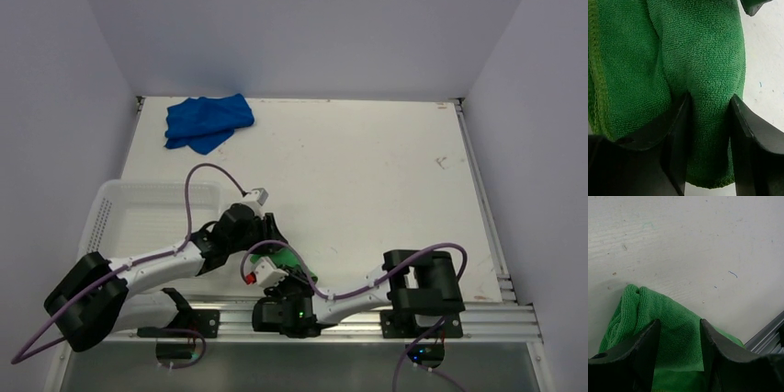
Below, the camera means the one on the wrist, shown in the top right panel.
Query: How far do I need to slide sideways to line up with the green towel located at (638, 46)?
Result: left 1.9 inches
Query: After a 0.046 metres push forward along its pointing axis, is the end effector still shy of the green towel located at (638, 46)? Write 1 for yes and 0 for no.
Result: 0
